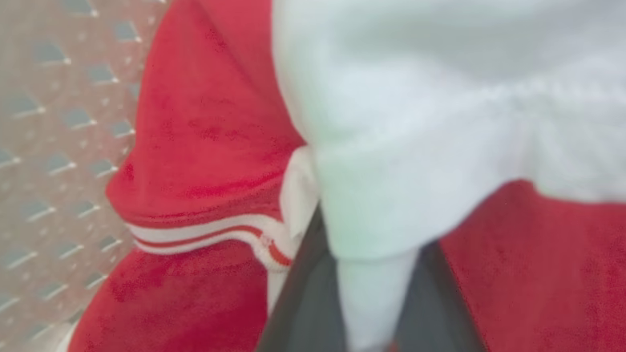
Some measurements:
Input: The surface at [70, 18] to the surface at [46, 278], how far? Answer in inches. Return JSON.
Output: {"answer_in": 3.2}
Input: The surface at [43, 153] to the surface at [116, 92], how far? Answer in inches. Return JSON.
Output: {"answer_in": 1.0}
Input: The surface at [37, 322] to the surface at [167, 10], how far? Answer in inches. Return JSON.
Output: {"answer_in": 4.1}
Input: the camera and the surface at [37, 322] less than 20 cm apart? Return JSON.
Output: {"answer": true}
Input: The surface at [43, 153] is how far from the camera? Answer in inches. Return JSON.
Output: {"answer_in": 4.6}
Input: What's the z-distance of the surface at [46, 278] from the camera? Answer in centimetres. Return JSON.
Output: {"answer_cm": 13.6}
